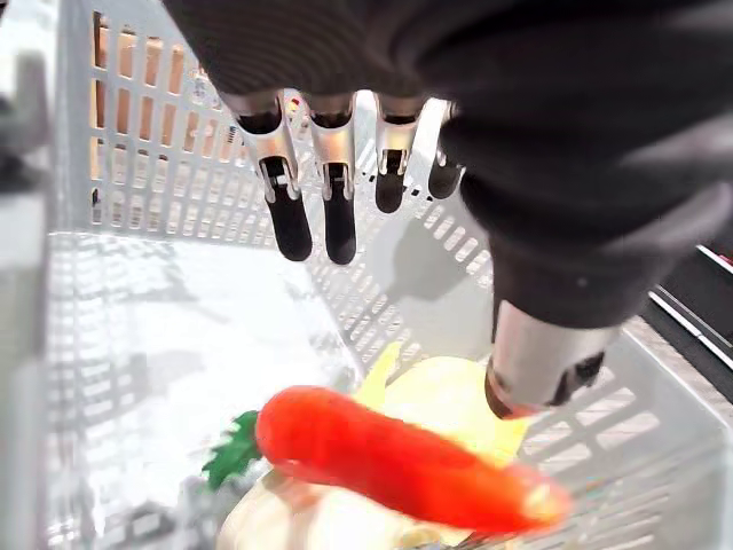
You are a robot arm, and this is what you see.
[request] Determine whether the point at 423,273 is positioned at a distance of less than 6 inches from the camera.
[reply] No
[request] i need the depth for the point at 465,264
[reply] Approximately 11.1 inches
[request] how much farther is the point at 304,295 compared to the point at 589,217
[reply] Approximately 12.9 inches
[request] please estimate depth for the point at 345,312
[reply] Approximately 14.9 inches
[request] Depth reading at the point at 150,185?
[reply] Approximately 11.8 inches
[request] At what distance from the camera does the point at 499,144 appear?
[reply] Approximately 2.8 inches
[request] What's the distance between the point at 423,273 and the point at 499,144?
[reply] Approximately 9.5 inches
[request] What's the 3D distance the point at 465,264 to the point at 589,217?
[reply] Approximately 8.5 inches
